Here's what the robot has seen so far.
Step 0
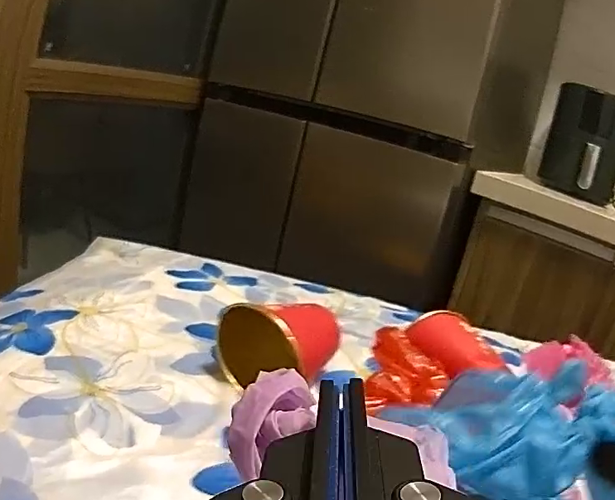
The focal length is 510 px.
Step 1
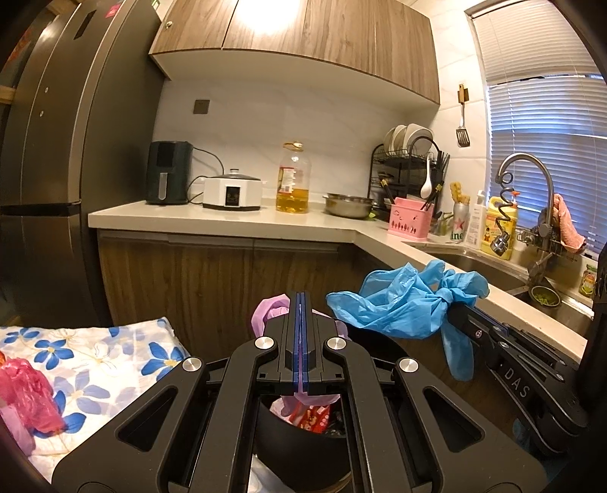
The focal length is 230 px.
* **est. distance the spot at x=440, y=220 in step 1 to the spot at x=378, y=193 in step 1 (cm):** 45.9
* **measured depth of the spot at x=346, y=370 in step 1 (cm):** 6.6
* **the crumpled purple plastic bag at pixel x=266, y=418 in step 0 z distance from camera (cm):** 13.4
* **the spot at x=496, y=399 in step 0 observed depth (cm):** 21.4
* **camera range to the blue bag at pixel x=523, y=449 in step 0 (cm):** 19.2
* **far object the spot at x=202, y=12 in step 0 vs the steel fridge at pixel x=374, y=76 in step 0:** spot at x=202, y=12 in step 0
